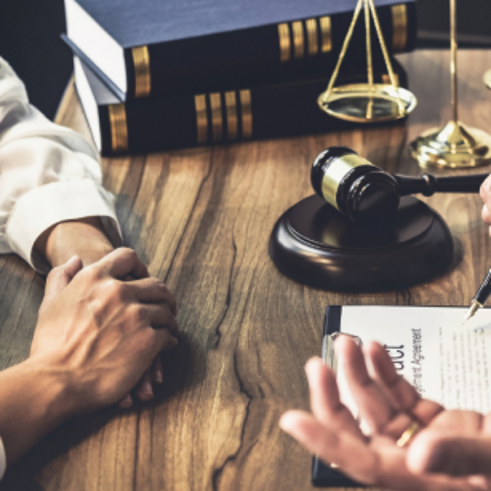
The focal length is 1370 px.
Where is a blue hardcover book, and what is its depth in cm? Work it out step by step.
Location: (229, 23)
Opposite edges: (69, 35), (415, 7)
Span in the image = √((415 - 69)² + (35 - 7)²) = 347 px
Actual span ≈ 29.2 cm
Depth = focal length · actual span / span in the image = 1370 · 29.2 / 347 = 115.3 cm
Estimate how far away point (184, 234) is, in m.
1.04
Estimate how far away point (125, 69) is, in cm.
108.7
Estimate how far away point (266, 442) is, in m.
0.83
